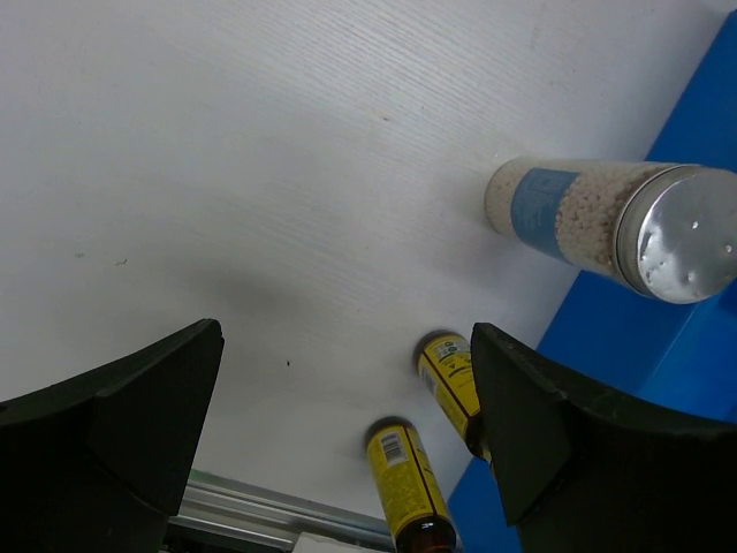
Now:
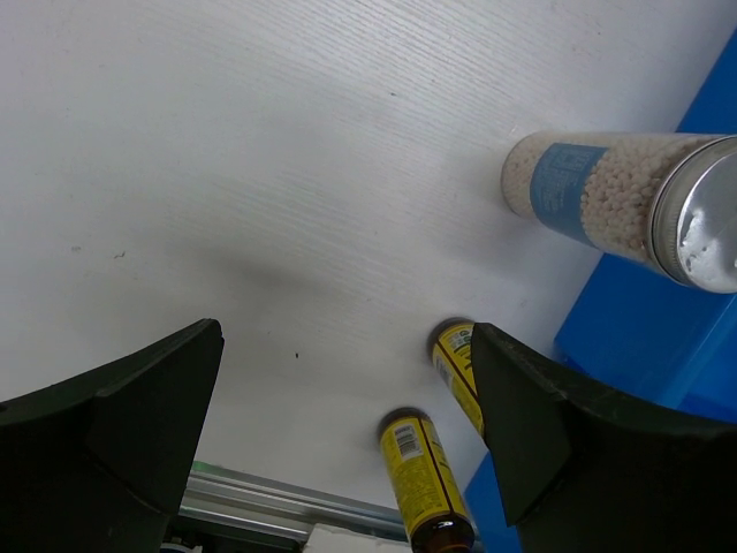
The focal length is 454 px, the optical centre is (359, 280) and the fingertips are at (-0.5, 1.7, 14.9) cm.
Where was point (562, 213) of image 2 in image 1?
[539, 231]
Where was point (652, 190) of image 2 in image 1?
[616, 211]
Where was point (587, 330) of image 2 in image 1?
[565, 343]
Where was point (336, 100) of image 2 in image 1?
[333, 123]
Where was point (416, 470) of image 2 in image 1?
[401, 475]
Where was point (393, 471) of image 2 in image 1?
[379, 477]
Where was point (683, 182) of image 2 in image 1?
[642, 203]
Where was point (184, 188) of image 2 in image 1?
[186, 200]
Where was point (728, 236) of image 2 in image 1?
[682, 252]
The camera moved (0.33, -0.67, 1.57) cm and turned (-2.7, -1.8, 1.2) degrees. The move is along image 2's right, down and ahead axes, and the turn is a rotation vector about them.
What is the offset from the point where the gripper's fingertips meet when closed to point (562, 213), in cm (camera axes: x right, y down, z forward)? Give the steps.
In image 1: (539, 231)
Lens distortion: small
Without the rotation = (539, 231) rotated by (2.7, 1.8, -1.2) degrees = (556, 204)
Parallax in y = 204 - 213 = -9 px, too small to triangulate
Depth by eye: about 23.4 cm
Right of the camera = (x - centre x) * depth / focal length = (562 - 359) * 23.4 / 454 = 10.5 cm
Down from the camera = (y - centre y) * depth / focal length = (213 - 280) * 23.4 / 454 = -3.5 cm
From the fingertips = (right, down, depth) - fingertips = (10.5, -3.5, 23.4) - (-0.5, 1.7, 14.9) = (11.0, -5.2, 8.5) cm
Between the fingers? no
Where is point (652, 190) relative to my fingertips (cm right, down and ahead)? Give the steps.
In image 1: (616, 211)
Lens distortion: small, but there's too little parallax to triangulate reliably
Depth by eye: about 17.2 cm
Right of the camera = (x - centre x) * depth / focal length = (652 - 359) * 17.2 / 454 = 11.1 cm
Down from the camera = (y - centre y) * depth / focal length = (190 - 280) * 17.2 / 454 = -3.4 cm
From the fingertips = (right, down, depth) - fingertips = (11.1, -3.4, 17.2) - (-0.5, 1.7, 14.9) = (11.6, -5.1, 2.3) cm
Between the fingers? no
